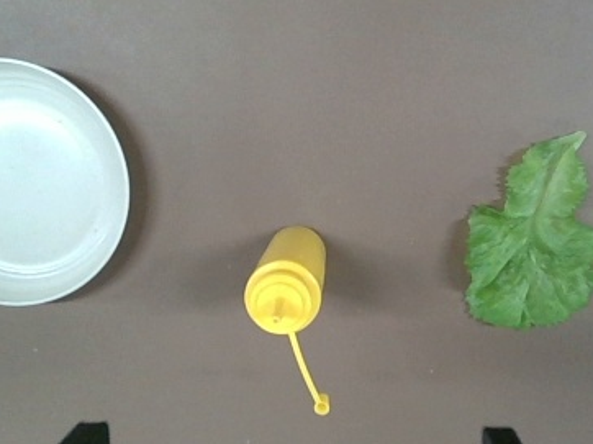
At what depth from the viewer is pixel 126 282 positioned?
552 mm

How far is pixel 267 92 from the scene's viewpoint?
0.514 metres

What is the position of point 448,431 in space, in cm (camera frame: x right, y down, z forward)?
(13.4, 18.5, 55.2)

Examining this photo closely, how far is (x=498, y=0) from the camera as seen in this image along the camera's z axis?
48.5cm

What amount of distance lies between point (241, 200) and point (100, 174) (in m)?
0.116

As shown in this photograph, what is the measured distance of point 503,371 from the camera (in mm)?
538

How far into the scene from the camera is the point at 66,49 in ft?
1.712

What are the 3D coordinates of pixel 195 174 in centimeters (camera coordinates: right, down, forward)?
(-8.2, -3.9, 53.1)

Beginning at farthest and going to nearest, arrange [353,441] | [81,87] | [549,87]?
[353,441]
[81,87]
[549,87]

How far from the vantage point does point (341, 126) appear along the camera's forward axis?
0.513 m

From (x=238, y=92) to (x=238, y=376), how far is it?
9.55 inches

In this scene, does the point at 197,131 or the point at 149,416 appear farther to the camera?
the point at 149,416

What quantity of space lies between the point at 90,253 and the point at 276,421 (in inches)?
8.48

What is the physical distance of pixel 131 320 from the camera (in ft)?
1.832

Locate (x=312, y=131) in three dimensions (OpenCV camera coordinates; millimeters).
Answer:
(13, -73, 516)

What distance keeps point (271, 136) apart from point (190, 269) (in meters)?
0.132

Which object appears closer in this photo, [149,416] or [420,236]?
[420,236]

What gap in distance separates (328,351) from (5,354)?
11.14 inches

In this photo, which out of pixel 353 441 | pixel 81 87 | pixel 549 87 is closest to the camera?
pixel 549 87

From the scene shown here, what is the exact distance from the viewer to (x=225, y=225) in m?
0.536

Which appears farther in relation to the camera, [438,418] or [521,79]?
[438,418]

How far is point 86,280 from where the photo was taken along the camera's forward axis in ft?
1.734

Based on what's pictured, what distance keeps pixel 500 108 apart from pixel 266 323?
26.3 cm
